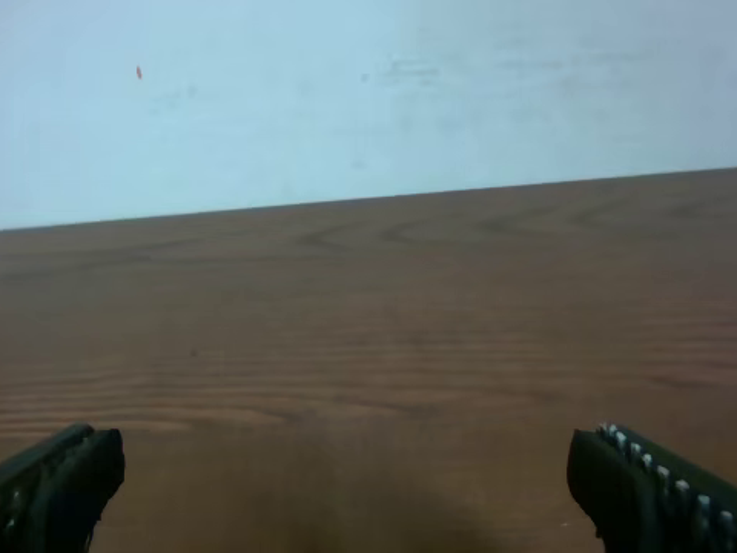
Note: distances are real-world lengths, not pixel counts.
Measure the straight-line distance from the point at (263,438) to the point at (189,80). 413 mm
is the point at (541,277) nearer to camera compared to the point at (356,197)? yes
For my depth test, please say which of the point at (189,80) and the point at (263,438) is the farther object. the point at (189,80)
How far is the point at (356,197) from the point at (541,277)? 259 mm
